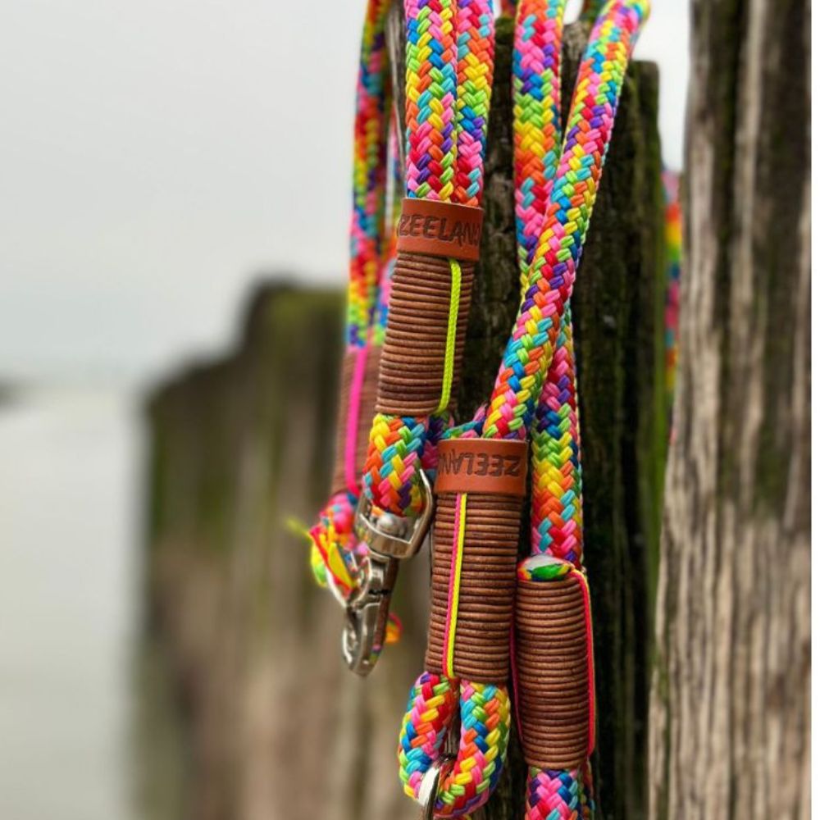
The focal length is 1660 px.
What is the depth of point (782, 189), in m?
0.41
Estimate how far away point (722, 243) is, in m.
0.43
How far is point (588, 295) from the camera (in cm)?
52.3
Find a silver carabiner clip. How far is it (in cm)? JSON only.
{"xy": [380, 576], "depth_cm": 51.6}
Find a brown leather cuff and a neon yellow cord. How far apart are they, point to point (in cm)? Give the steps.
Brown leather cuff: pixel (553, 672), depth ≈ 48.4 cm
Neon yellow cord: pixel (450, 334), depth ≈ 49.5 cm
Gap in the image plane ≈ 10.4 cm
Depth gap = 49.5 − 48.4 = 1.1 cm
Total distance = √(gap in the image plane² + depth gap²) = √(10.4² + 1.1²) = 10.5 cm
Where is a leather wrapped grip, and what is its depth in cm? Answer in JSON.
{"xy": [475, 586], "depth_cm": 47.8}
